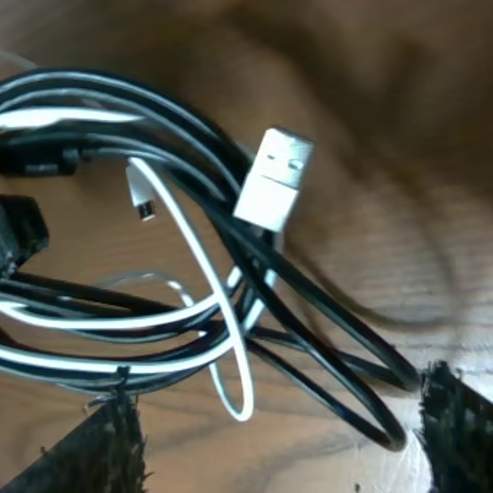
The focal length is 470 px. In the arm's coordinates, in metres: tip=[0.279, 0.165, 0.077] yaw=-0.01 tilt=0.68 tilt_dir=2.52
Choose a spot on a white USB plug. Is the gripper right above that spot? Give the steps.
White USB plug: pixel (273, 178)
Spot straight below the gripper: (384, 355)
Error right in the picture ≈ -0.016 m
Error up in the picture ≈ 0.054 m
Picture right, in the arm's axes = (cos(yaw), sin(yaw)) = (cos(-0.01), sin(-0.01)) = (1.000, -0.010)
Picture up, in the arm's axes = (-sin(yaw), cos(yaw)) = (0.010, 1.000)
Move = error right × picture right + error up × picture up = -0.016 × (1.000, -0.010) + 0.054 × (0.010, 1.000) = (-0.015, 0.054) m
Target = tip + move = (0.279, 0.165) + (-0.015, 0.054) = (0.264, 0.219) m
Length of the move = √((-0.015)² + 0.054²) = 0.056 m
Lined up (within 0.02 m)? 0.056 ≥ 0.02, so no
